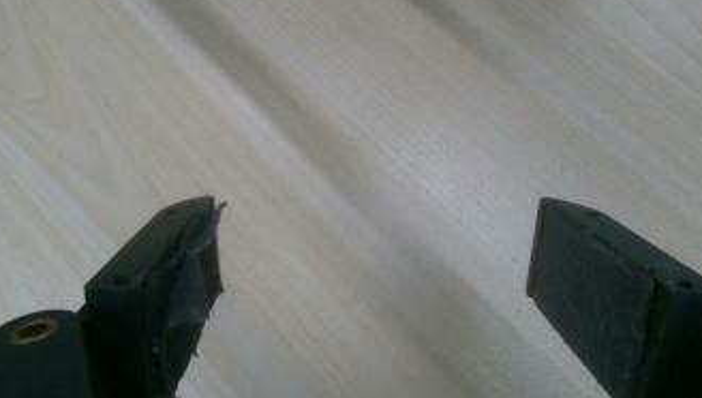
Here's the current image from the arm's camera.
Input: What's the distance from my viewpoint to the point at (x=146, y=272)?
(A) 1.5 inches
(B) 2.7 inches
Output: (B)
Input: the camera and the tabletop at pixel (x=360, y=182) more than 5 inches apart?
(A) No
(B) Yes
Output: (B)
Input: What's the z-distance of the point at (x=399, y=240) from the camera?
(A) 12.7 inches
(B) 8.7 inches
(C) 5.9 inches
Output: (C)
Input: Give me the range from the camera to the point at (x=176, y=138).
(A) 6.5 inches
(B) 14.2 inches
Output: (A)
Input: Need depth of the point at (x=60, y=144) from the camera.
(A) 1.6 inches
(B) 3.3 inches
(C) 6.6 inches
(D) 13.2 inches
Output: (C)
